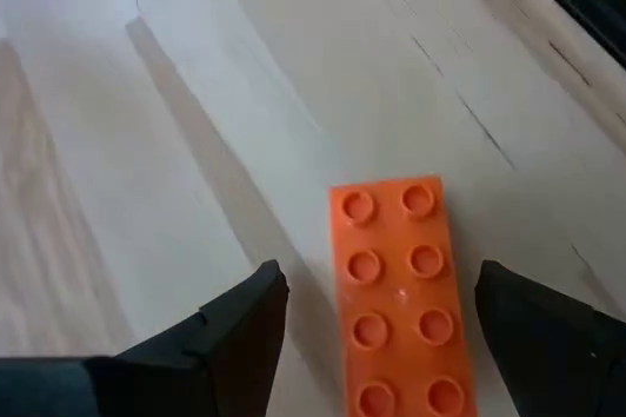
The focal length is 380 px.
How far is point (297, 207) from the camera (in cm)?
13.0
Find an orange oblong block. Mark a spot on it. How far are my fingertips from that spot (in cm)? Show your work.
Where the fingertips would meet: at (380, 282), depth ≈ 11.0 cm
Orange oblong block: at (407, 370), depth ≈ 8.9 cm
Ahead = object depth - fingertip depth = 8.9 - 11.0 = -2.1 cm
Right of the fingertips ≈ 0.5 cm
Down from the fingertips ≈ 1.7 cm
Distance = sqrt(ahead^2 + right^2 + down^2) = sqrt((-2.1)^2 + 0.5^2 + 1.7^2) = 2.7 cm
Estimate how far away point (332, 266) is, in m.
0.12
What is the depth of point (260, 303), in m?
0.08
